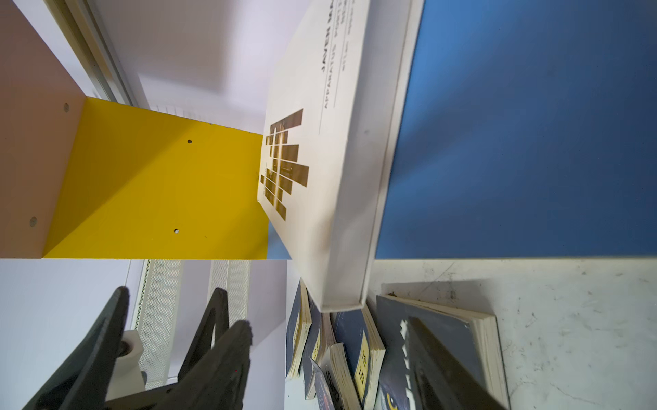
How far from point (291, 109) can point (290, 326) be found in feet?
1.966

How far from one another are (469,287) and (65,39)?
1.634 ft

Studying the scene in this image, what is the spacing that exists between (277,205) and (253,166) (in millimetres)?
188

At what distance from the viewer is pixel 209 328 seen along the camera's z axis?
0.182 metres

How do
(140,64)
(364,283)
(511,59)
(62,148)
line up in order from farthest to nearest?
(140,64) → (62,148) → (364,283) → (511,59)

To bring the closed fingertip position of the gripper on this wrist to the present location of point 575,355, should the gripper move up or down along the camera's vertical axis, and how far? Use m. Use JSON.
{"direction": "down", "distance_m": 0.044}

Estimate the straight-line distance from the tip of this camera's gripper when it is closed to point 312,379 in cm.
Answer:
45.6

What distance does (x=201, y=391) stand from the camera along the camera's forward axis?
61 mm

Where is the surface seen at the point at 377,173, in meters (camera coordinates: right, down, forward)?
(0.025, -0.012, 0.111)

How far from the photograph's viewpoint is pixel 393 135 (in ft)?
0.357

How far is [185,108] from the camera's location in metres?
0.415

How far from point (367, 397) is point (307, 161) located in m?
0.308

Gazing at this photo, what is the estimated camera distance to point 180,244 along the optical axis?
0.319 meters

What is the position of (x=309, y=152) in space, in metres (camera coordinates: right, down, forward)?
(-0.009, -0.028, 0.147)

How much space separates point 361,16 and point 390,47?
1.8 centimetres

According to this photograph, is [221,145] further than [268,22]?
Yes

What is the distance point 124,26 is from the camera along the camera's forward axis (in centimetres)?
27.9

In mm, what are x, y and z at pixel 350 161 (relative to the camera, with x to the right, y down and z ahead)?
(12, -16, 107)

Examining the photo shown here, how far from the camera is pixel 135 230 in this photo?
0.302 meters

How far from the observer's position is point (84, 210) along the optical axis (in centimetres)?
28.6

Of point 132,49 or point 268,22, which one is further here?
point 132,49

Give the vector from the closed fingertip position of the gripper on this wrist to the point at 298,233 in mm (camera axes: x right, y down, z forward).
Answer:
(-17, -28, 63)

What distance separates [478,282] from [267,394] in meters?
0.765

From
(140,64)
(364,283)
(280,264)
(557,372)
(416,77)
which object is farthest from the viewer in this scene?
(280,264)

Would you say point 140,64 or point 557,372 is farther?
point 140,64

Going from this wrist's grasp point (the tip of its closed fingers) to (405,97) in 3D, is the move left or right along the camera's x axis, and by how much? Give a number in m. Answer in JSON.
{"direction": "right", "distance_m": 0.038}

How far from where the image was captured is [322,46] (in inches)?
5.58
